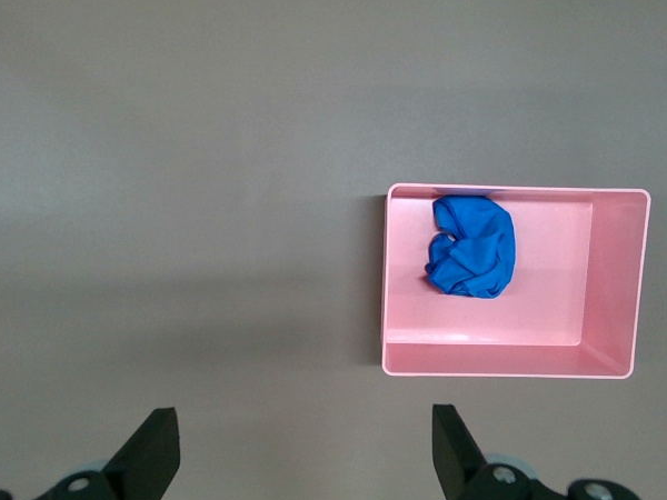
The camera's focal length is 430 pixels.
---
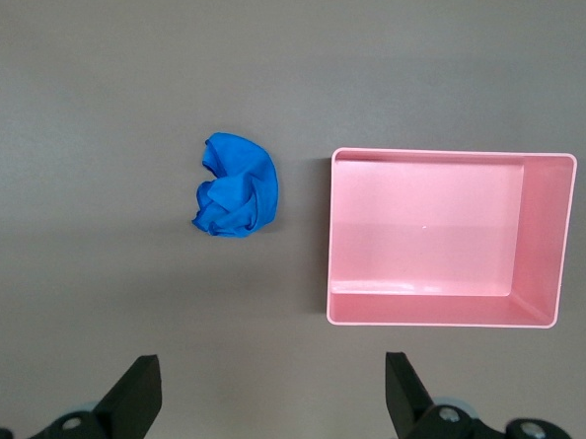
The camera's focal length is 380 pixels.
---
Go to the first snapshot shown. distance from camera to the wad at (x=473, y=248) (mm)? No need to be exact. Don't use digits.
Five hundred ninety-six millimetres

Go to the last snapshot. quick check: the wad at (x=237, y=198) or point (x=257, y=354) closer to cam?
The wad at (x=237, y=198)

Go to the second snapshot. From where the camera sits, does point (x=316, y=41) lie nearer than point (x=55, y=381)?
Yes

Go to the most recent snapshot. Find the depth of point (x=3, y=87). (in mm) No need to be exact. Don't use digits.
Five hundred ninety-two millimetres

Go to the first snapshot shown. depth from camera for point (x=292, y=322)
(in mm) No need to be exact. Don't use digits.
Six hundred forty-seven millimetres

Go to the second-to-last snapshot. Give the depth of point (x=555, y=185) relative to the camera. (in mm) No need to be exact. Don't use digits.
Six hundred twenty-three millimetres

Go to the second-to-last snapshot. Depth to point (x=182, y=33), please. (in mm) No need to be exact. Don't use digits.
Six hundred four millimetres

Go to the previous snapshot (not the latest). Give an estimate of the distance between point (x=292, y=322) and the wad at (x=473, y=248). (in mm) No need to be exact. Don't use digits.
Two hundred eighty-three millimetres

